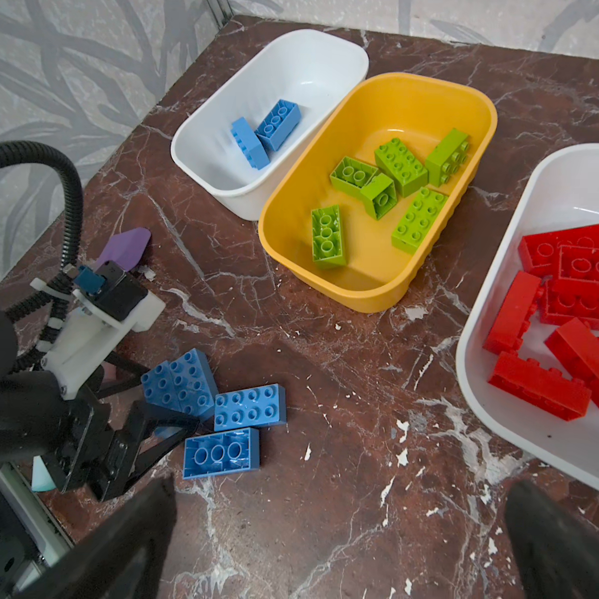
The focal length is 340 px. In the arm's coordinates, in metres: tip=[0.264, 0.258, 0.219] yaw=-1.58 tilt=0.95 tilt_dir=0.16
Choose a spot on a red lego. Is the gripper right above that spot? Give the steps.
Red lego: pixel (592, 365)
Going straight down, the gripper lands at: (392, 486)
Offset right in the image ≈ 0.156 m
Offset up in the image ≈ 0.073 m
Image right, in the arm's axes = (cos(yaw), sin(yaw)) = (cos(-1.58), sin(-1.58)) = (-0.009, -1.000)
Image up, in the arm's axes = (-sin(yaw), cos(yaw)) = (1.000, -0.009)
Move = offset right · image right + offset up · image up = 0.156 · (-0.009, -1.000) + 0.073 · (1.000, -0.009) = (0.072, -0.157) m
Target = tip + move = (0.264, 0.258) + (0.072, -0.157) = (0.336, 0.101) m
Distance to move = √(0.072² + (-0.157)²) = 0.173 m
Lined up (within 0.02 m)? 0.173 ≥ 0.02, so no
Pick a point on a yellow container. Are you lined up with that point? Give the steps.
Yellow container: pixel (399, 105)
Going straight down, the gripper lands at: (392, 486)
Offset right in the image ≈ 0.044 m
Offset up in the image ≈ 0.368 m
Image right, in the arm's axes = (cos(yaw), sin(yaw)) = (cos(-1.58), sin(-1.58)) = (-0.009, -1.000)
Image up, in the arm's axes = (-sin(yaw), cos(yaw)) = (1.000, -0.009)
Move = offset right · image right + offset up · image up = 0.044 · (-0.009, -1.000) + 0.368 · (1.000, -0.009) = (0.368, -0.047) m
Target = tip + move = (0.264, 0.258) + (0.368, -0.047) = (0.632, 0.211) m
Distance to move = √(0.368² + (-0.047)²) = 0.371 m
Lined up (within 0.02 m)? 0.371 ≥ 0.02, so no
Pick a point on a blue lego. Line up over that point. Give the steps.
Blue lego: pixel (219, 452)
Going straight down, the gripper lands at: (392, 486)
Offset right in the image ≈ -0.150 m
Offset up in the image ≈ 0.027 m
Image right, in the arm's axes = (cos(yaw), sin(yaw)) = (cos(-1.58), sin(-1.58)) = (-0.009, -1.000)
Image up, in the arm's axes = (-sin(yaw), cos(yaw)) = (1.000, -0.009)
Move = offset right · image right + offset up · image up = -0.150 · (-0.009, -1.000) + 0.027 · (1.000, -0.009) = (0.028, 0.150) m
Target = tip + move = (0.264, 0.258) + (0.028, 0.150) = (0.292, 0.408) m
Distance to move = √(0.028² + 0.150²) = 0.153 m
Already lined up (within 0.02 m)? 0.153 ≥ 0.02, so no
